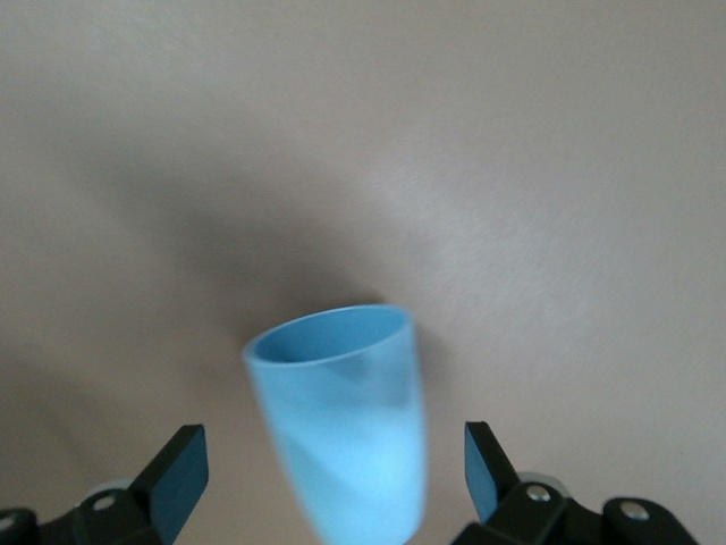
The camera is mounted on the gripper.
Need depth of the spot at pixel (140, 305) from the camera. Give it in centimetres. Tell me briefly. Roughly 24.0 centimeters from the viewpoint.
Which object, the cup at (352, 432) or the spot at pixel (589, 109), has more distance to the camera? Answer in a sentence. The spot at pixel (589, 109) is deeper.
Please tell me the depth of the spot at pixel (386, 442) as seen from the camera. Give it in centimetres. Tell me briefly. Estimated at 18.1 centimeters.
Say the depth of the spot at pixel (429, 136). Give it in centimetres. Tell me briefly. Somewhere near 22.6 centimeters.
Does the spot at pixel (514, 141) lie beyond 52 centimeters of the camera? no
